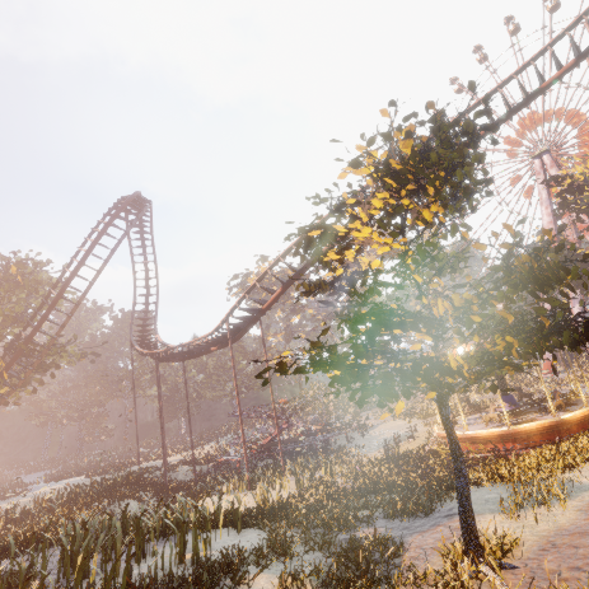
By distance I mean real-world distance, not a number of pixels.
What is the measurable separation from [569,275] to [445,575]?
5384 mm

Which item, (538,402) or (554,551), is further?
(538,402)

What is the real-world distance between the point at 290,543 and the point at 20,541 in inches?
427

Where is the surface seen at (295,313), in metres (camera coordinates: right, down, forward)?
(0.63, 2.81, 69.63)

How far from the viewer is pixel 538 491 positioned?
9.52m

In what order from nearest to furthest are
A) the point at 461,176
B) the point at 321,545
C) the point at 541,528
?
the point at 461,176 → the point at 541,528 → the point at 321,545

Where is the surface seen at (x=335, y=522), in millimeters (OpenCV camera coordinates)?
(1074, 5481, 10444)

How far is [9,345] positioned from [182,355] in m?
11.3

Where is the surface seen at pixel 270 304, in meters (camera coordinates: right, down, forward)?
(-1.20, 0.43, 23.05)

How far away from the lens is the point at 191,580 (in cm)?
792

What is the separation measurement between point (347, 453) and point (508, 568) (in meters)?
22.1

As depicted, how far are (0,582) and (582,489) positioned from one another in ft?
37.8

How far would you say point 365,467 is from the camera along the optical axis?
21.7 meters

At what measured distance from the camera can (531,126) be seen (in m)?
52.1

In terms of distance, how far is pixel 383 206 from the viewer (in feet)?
21.5

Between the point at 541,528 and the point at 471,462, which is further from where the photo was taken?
the point at 471,462

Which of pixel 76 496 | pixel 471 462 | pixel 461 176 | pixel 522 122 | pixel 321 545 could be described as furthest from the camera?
pixel 522 122

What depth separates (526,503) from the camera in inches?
358

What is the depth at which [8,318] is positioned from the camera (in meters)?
33.0

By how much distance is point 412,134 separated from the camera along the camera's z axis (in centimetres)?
718

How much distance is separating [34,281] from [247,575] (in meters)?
32.6

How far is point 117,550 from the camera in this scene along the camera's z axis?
31.7 ft

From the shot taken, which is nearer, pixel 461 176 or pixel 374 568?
pixel 461 176
